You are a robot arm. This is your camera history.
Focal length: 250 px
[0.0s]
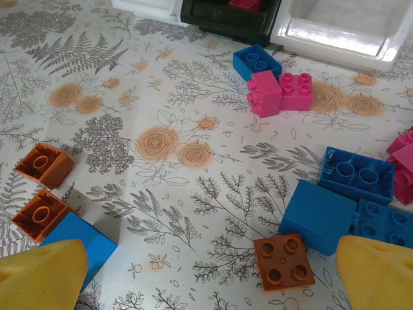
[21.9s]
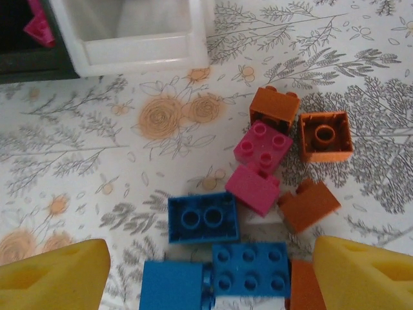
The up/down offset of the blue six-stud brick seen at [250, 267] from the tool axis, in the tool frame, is 6 cm down.
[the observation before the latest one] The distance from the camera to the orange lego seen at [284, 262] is 16 cm.
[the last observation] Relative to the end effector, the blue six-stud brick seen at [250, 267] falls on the right.
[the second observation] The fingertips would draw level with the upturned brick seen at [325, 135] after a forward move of 10 cm.
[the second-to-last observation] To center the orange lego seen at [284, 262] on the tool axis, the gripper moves 5 cm right and 6 cm down.
